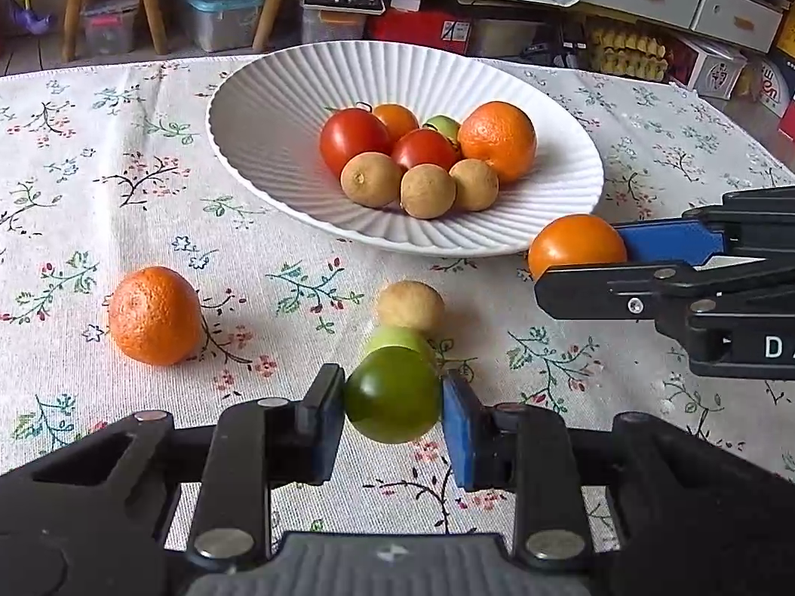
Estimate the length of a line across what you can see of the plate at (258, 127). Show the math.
Actual span ≈ 20.0 cm
Edges: (208, 109), (604, 189)
Span in pixels = √((604 − 208)² + (189 − 109)²) = 404 px
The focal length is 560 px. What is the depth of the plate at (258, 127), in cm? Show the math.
Depth = focal length × actual span ÷ span in pixels = 560 × 20.0 ÷ 404 = 27.7 cm
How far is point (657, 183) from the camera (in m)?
0.380
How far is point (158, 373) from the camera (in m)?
0.198
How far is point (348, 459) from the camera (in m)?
0.186
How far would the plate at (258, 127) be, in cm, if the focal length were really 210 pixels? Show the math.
Depth = focal length × actual span ÷ span in pixels = 210 × 20.0 ÷ 404 = 10.4 cm
